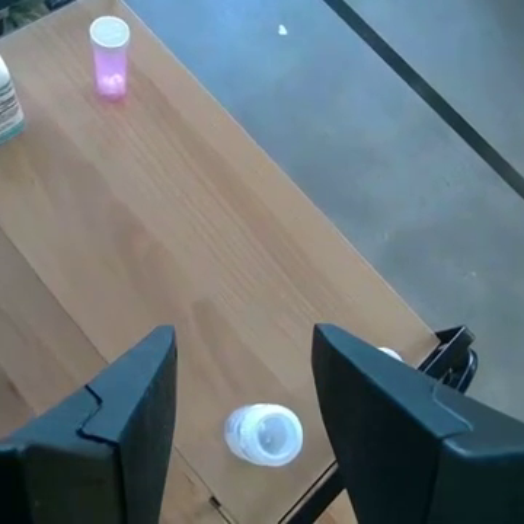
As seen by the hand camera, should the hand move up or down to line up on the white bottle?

The gripper, to aim squarely at the white bottle, must move in the image down.

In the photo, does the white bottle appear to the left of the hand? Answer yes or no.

No

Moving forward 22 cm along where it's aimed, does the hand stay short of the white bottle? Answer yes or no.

No

